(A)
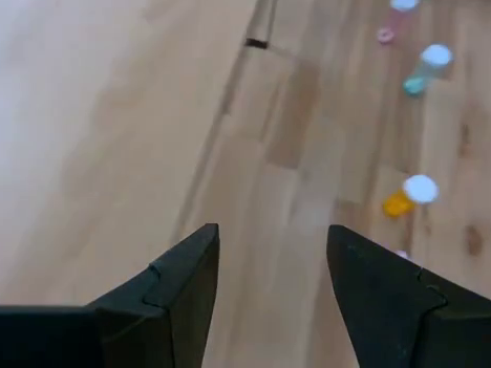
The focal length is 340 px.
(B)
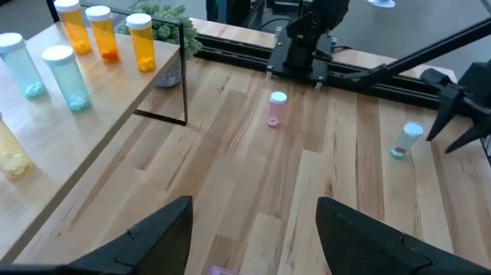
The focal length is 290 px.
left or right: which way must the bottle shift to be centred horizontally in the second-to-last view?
Left
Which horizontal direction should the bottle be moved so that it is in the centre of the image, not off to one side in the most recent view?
Right
